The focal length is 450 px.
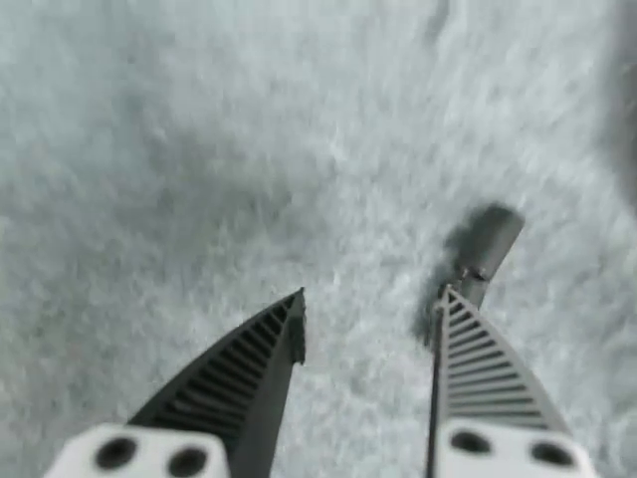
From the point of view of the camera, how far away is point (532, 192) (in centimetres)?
22.6

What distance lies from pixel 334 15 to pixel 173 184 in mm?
129

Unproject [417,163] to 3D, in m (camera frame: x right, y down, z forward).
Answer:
(0.050, -0.038, 0.229)

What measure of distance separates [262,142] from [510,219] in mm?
126

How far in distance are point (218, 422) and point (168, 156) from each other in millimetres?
169

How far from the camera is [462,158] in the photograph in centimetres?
23.0

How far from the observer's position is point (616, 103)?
24.1 cm

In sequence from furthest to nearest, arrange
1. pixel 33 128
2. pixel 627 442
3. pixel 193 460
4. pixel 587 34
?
1. pixel 587 34
2. pixel 33 128
3. pixel 627 442
4. pixel 193 460

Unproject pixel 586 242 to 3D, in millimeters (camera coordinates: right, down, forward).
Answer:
(131, 2, 220)

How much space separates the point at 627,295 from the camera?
0.214 metres

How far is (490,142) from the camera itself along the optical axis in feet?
0.763

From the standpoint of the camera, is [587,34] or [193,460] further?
[587,34]

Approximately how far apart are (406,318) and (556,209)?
9.5 centimetres

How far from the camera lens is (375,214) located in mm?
221

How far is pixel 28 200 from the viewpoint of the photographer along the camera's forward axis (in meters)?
0.218

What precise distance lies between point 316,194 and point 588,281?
0.450ft

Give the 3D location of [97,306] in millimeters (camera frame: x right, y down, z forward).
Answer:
(-102, 31, 206)

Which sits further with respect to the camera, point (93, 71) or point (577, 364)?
point (93, 71)

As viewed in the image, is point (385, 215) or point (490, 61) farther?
point (490, 61)

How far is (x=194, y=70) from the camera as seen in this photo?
0.238 metres

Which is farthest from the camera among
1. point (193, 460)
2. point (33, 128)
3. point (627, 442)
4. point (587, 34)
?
point (587, 34)

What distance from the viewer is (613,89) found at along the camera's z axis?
244 millimetres

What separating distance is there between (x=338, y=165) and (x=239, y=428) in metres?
0.162
